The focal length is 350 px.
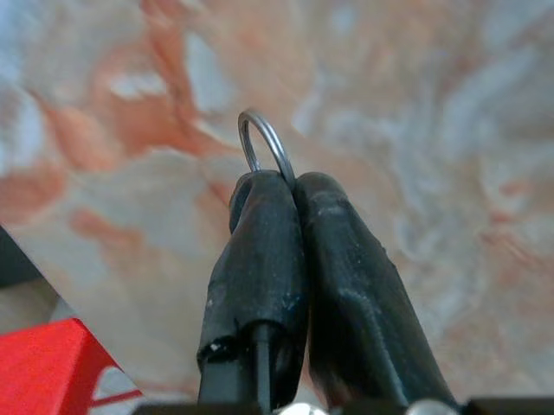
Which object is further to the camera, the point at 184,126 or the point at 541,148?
the point at 541,148

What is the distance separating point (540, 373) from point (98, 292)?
405 millimetres

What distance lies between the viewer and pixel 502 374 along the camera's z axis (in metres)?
0.333

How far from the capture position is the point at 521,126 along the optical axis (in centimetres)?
20.6

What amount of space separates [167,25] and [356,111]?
0.103 metres

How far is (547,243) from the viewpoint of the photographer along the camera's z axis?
25.5 centimetres

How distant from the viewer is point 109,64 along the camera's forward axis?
0.163m

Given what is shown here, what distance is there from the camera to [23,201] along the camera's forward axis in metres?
0.191

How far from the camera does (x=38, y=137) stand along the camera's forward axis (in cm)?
17.6

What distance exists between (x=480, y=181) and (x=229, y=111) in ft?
0.536

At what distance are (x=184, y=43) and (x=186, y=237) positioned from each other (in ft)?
0.356

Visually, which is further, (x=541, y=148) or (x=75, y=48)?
(x=541, y=148)

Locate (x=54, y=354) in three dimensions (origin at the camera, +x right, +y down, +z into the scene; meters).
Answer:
(-0.341, 0.231, 0.538)

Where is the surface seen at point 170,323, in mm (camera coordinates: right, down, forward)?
(-74, 84, 247)

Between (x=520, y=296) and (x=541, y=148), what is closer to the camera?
(x=541, y=148)

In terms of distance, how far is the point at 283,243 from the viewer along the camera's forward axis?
62mm

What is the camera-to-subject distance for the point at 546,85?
0.195m

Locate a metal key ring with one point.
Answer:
[266, 143]
